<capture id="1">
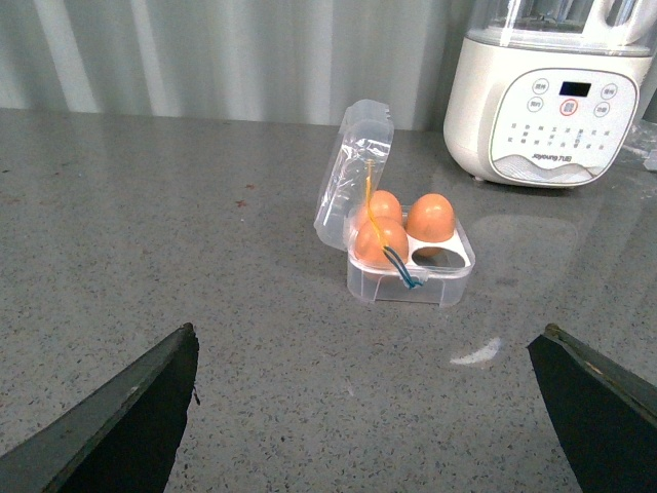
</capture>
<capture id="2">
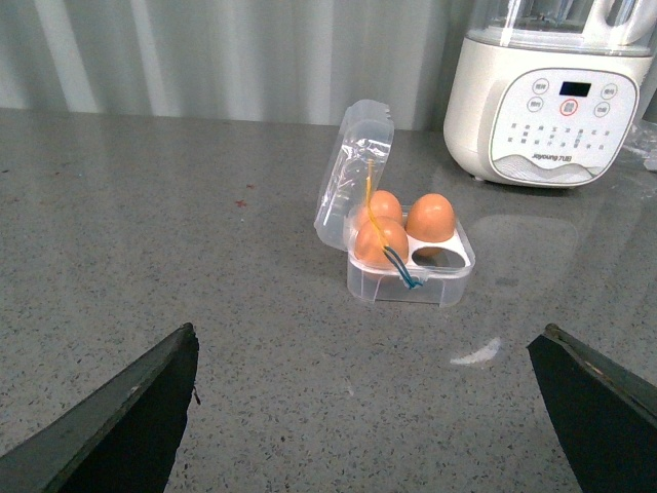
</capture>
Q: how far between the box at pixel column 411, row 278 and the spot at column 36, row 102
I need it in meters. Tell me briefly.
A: Estimated: 0.776 meters.
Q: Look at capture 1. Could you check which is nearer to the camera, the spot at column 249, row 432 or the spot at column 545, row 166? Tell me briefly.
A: The spot at column 249, row 432 is nearer the lens.
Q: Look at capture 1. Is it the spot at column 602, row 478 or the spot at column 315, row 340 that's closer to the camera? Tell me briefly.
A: The spot at column 602, row 478.
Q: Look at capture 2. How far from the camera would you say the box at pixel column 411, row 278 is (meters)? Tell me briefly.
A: Approximately 0.301 meters.
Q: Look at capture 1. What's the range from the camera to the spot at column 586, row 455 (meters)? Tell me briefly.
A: The depth is 0.083 meters.
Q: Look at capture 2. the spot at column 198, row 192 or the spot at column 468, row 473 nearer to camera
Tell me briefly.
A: the spot at column 468, row 473
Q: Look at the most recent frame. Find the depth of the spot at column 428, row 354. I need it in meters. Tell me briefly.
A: Approximately 0.279 meters.
